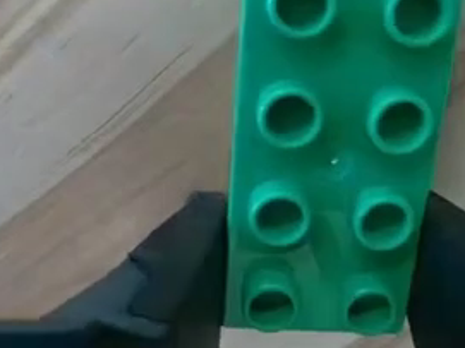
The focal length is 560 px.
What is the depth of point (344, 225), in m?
0.084
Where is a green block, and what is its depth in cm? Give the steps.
Location: (352, 9)
Edge pixels: (236, 133), (435, 147)
Size in the image = √((435 − 236)² + (147 − 133)²) = 199 px
Real size ≈ 2.9 cm
Depth = focal length × real size / size in the image = 560 × 2.9 / 199 = 8.2 cm
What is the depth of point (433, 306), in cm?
8.1
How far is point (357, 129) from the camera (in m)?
0.080
